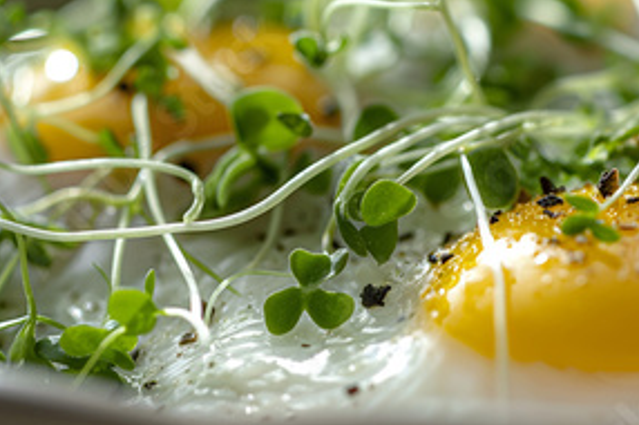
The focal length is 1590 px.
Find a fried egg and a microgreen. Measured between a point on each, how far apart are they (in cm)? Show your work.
Fried egg: at (582, 316), depth: about 14.4 cm
Microgreen: at (309, 294), depth: about 15.4 cm
Difference across the image: about 2.6 cm
Depth difference = 15.4 - 14.4 = 1.0 cm
Total distance = sqrt(difference across the image^2 + depth difference^2) = sqrt(2.6^2 + 1.0^2) = 2.8 cm
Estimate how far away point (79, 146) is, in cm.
19.3
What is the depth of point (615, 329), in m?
0.143
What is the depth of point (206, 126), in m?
0.193
